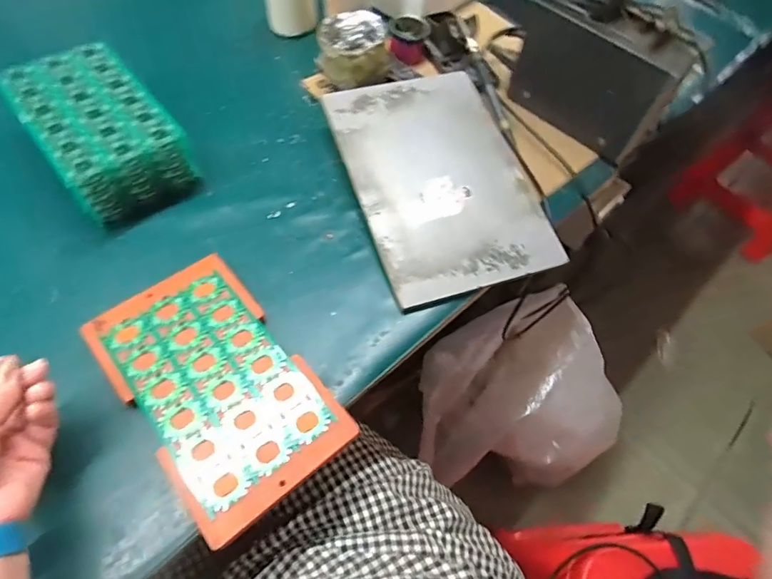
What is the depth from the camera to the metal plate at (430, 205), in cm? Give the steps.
Edge pixels: (406, 79), (485, 287)
Physical span across the line of sight ~ 26.2 cm
Span in the image = sqrt((485 - 406)**2 + (287 - 79)**2) = 222 px
Focal length ~ 480 px
Depth = focal length * physical span / span in the image = 480 * 26.2 / 222 = 56.6 cm
